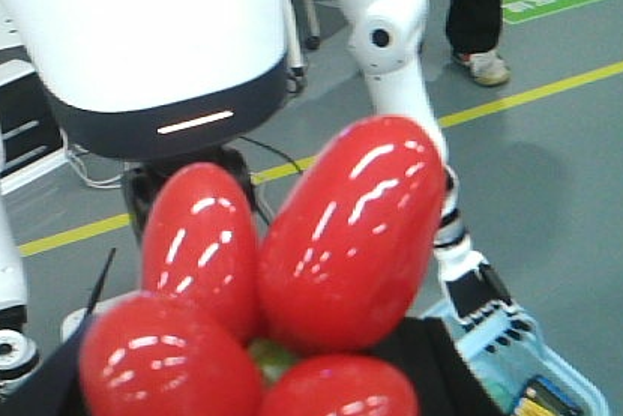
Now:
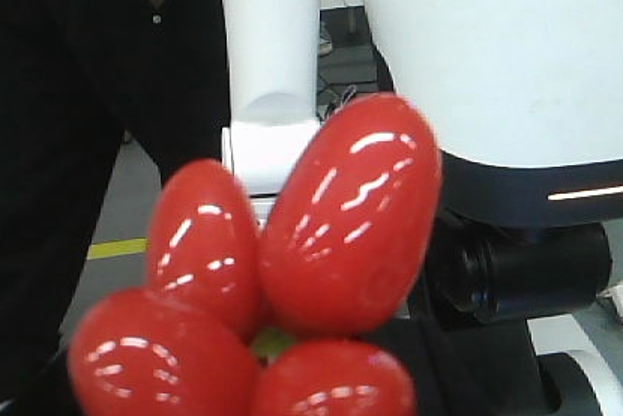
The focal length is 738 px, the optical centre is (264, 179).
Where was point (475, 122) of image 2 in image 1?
[87, 78]
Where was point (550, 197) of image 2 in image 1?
[159, 131]
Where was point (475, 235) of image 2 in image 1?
[143, 181]
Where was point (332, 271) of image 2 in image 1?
moved
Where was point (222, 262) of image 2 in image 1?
moved
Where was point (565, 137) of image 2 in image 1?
[155, 81]
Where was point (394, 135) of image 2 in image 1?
moved
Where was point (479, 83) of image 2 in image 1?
[80, 47]
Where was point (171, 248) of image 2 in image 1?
moved
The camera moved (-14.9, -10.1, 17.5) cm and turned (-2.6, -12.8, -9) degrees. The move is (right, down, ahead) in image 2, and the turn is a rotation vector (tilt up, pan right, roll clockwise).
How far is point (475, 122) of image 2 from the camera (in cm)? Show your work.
Same point in image 1: (87, 78)
Lens distortion: small
With the camera's turn undone = (87, 78) rotated by (2.6, 12.8, 9) degrees = (274, 33)
Shift in x = 274 − 475 = -201 px
Pixels from centre = 274 − 264 = 10 px
Depth = (focal length × move right − pixels from centre × move ahead) / shift = (738 × (-14.9) − 10 × 17.5) / (-201) = (-10996.2 − 175) / (-201) = -11171.2 / (-201) = 55.6 cm
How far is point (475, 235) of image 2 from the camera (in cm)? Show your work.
Same point in image 1: (143, 181)
Lens distortion: small
With the camera's turn undone = (143, 181) rotated by (2.6, 12.8, 9) degrees = (312, 142)
Shift in x = 312 − 475 = -163 px
Pixels from centre = 312 − 264 = 48 px
Depth = (focal length × move right − pixels from centre × move ahead) / shift = (738 × (-14.9) − 48 × 17.5) / (-163) = (-10996.2 − 840) / (-163) = -11836.2 / (-163) = 72.6 cm
